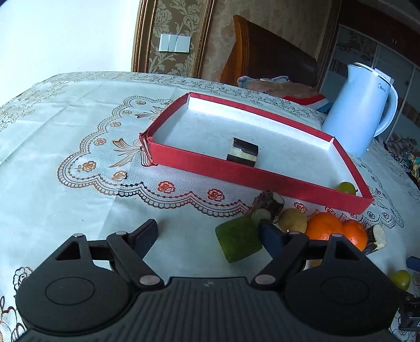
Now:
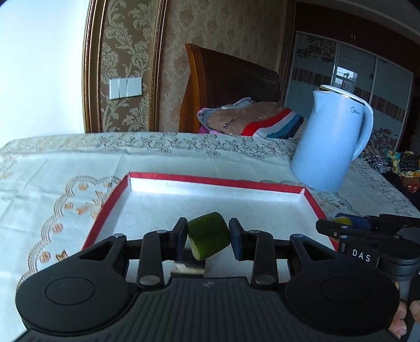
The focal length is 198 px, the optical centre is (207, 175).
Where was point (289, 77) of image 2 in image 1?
[327, 66]
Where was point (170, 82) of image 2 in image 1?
[215, 47]
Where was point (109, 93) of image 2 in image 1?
[159, 46]
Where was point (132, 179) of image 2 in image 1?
[191, 98]
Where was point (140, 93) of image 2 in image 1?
[187, 51]
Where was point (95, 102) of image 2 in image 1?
[144, 51]
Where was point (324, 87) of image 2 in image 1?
[358, 64]
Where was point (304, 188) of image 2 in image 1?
[333, 137]
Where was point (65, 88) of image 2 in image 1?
[118, 34]
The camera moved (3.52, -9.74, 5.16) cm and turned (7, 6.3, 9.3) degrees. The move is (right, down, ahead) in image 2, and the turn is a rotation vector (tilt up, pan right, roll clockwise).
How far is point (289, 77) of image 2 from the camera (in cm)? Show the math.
Same point in image 1: (327, 66)
Lens distortion: too large to triangulate
Depth by eye: about 309.0 cm
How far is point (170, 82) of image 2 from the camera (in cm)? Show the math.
Same point in image 1: (215, 47)
Lens distortion: too large to triangulate
Depth by eye: about 106.5 cm
